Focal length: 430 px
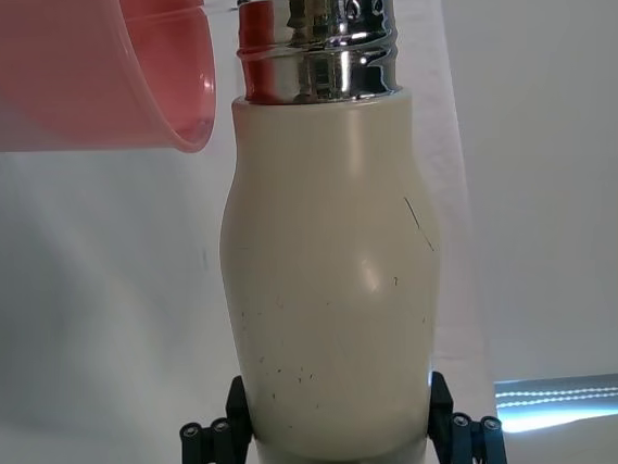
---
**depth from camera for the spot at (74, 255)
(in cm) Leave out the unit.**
19

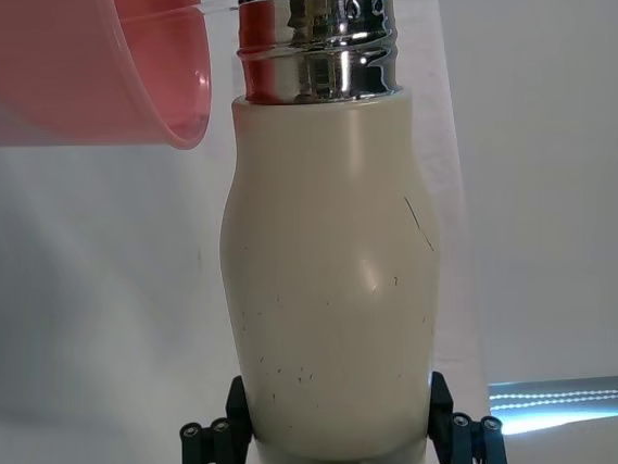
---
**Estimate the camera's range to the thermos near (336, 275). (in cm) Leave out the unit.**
11

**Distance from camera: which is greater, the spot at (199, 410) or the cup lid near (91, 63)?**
spot at (199, 410)

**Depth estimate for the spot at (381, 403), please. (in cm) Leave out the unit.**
13

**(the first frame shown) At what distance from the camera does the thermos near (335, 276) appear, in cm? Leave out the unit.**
11

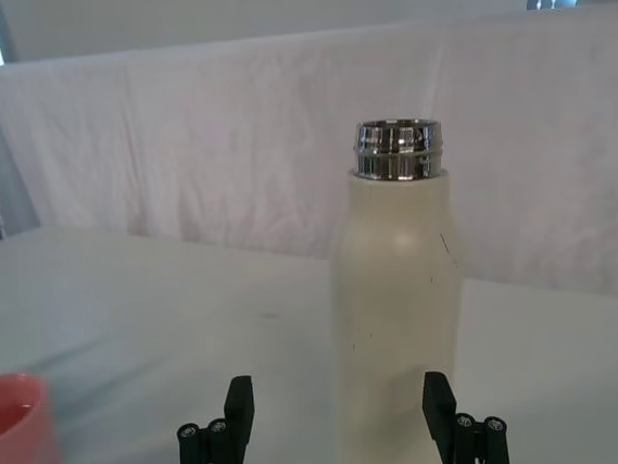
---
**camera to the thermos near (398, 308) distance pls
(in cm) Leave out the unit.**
20

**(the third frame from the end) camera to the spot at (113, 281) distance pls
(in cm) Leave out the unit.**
22

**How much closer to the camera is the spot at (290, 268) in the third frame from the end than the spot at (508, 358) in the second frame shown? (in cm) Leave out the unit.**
62

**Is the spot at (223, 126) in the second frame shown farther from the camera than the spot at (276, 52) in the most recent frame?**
No

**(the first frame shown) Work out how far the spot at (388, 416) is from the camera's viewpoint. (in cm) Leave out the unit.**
13

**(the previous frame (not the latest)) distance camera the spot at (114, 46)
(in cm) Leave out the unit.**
8

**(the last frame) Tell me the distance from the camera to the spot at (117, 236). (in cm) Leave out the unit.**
80

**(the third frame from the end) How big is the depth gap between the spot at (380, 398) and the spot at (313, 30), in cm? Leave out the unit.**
3

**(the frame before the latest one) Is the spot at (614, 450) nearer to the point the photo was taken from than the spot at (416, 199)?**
No

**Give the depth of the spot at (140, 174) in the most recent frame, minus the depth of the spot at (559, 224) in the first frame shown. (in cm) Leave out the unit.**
11

